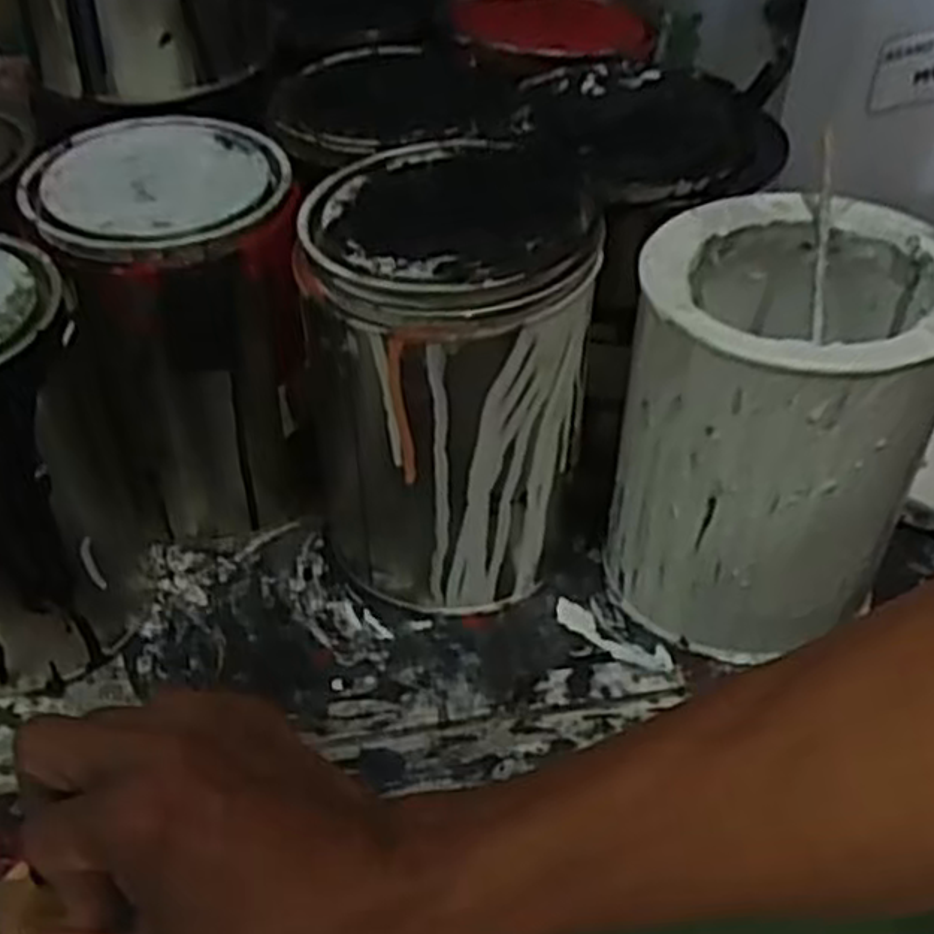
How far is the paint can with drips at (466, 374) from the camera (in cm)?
43.2
